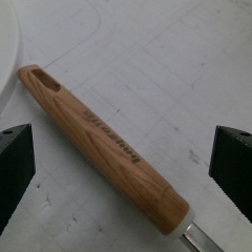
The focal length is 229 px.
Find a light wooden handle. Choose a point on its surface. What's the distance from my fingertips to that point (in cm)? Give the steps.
Where the fingertips would meet: pixel (119, 141), depth ≈ 11.4 cm
Light wooden handle: pixel (108, 152), depth ≈ 11.3 cm
Ahead = object depth - fingertip depth = 11.3 - 11.4 = -0.1 cm
Right of the fingertips ≈ -0.5 cm
Down from the fingertips ≈ 0.6 cm
Total distance = √(ahead² + right² + down²) = √((-0.1)² + (-0.5)² + 0.6²) = 0.8 cm
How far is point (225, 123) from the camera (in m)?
0.163
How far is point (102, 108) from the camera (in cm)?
14.9
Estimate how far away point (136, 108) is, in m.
0.154
